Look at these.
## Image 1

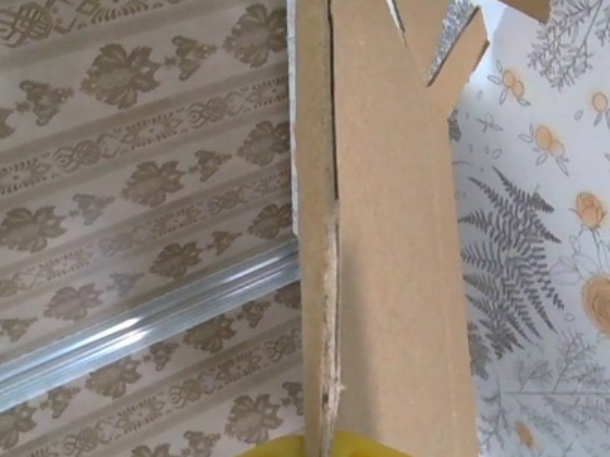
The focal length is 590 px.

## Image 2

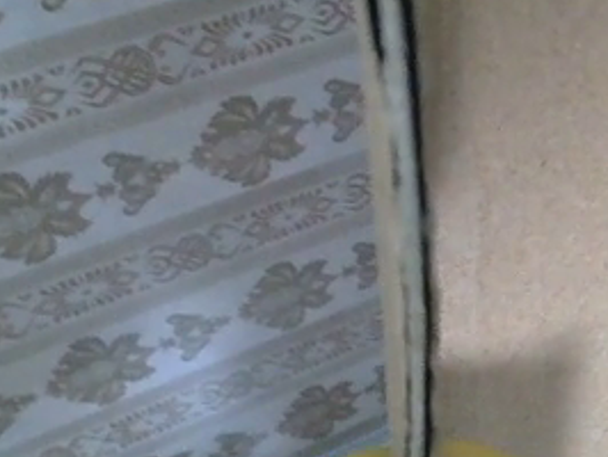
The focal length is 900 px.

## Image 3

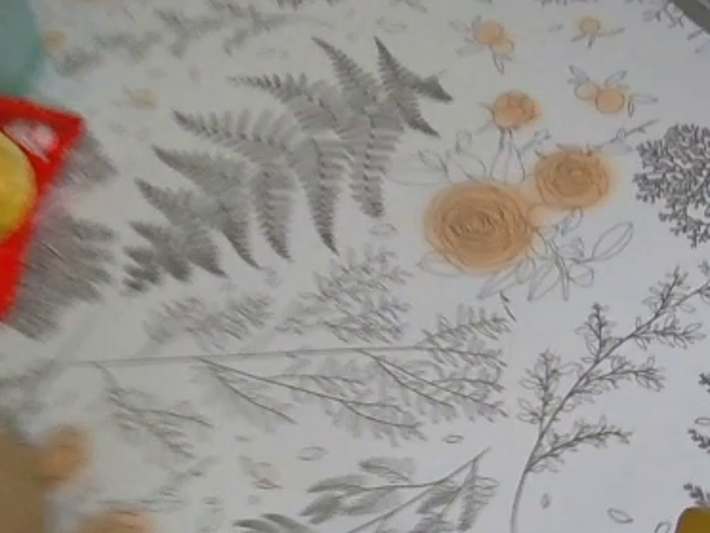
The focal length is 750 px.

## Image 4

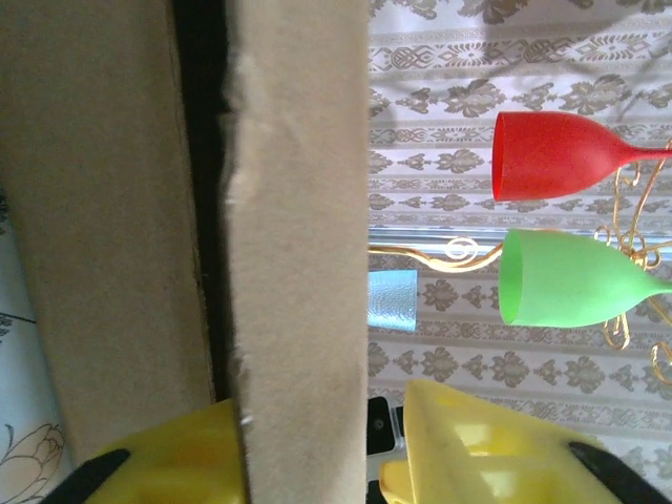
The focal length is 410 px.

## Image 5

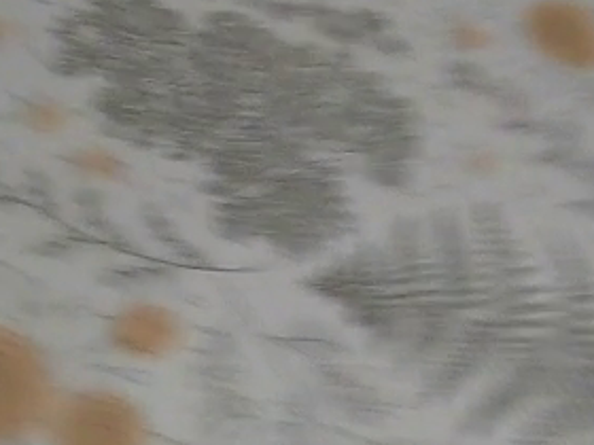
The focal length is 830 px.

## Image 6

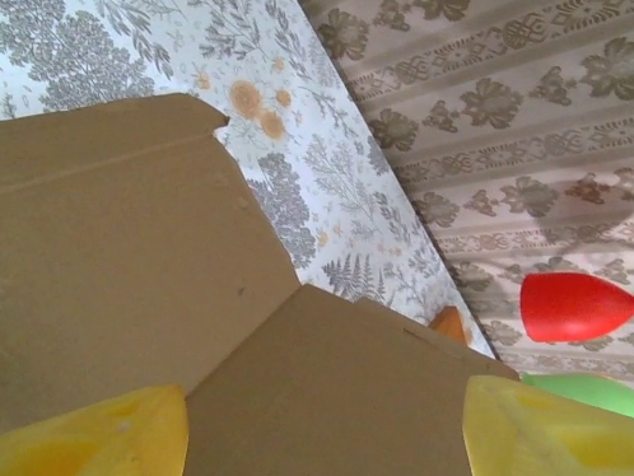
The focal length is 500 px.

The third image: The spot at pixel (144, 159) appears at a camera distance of 31.3 centimetres.
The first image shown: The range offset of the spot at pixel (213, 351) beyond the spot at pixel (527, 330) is 38.4 centimetres.
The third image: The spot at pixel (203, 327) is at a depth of 27.3 centimetres.
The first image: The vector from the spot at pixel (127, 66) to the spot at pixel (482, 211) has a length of 33.7 centimetres.
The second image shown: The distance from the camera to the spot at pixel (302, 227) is 60.7 centimetres.
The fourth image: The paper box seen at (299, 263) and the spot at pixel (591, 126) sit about 37.6 centimetres from each other.
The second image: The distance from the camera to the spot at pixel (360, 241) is 63.5 centimetres.
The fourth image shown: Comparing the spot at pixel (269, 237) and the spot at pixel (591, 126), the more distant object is the spot at pixel (591, 126).
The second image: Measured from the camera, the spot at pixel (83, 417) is 64.7 centimetres away.
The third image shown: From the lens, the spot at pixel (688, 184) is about 29.1 centimetres away.
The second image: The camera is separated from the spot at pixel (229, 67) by 51.0 centimetres.
